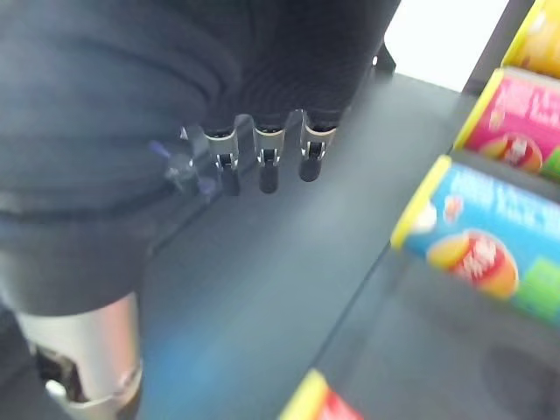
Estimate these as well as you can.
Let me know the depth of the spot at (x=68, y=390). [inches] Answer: 3.0
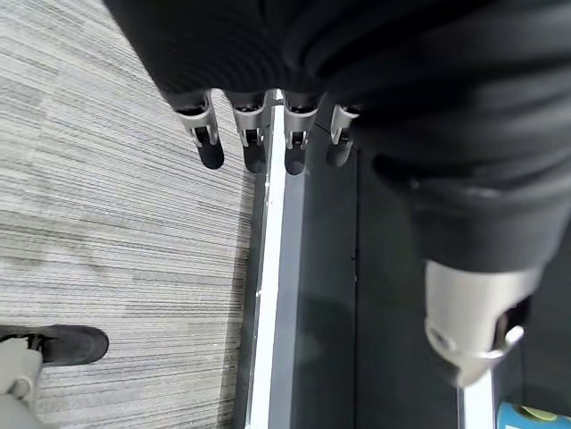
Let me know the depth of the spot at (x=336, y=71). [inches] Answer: 2.3
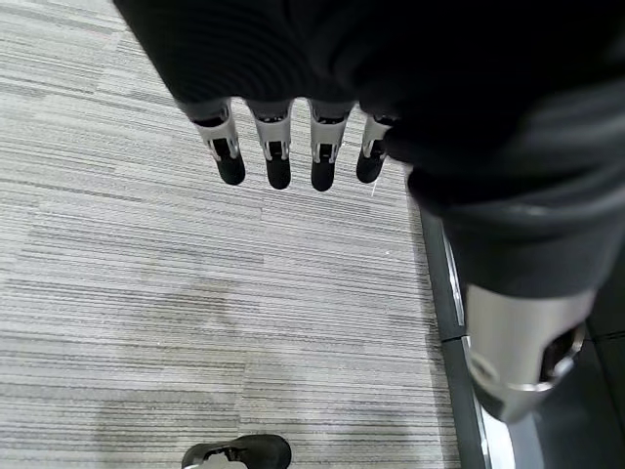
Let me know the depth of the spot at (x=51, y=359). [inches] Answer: 20.6
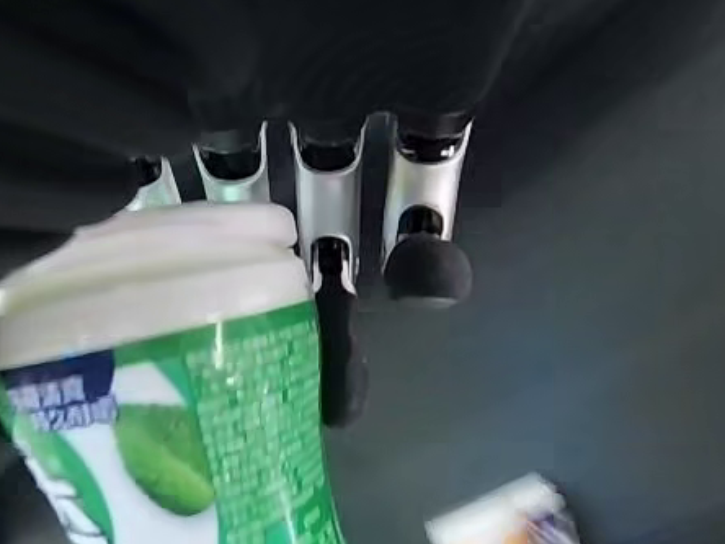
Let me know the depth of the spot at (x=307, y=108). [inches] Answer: 2.8
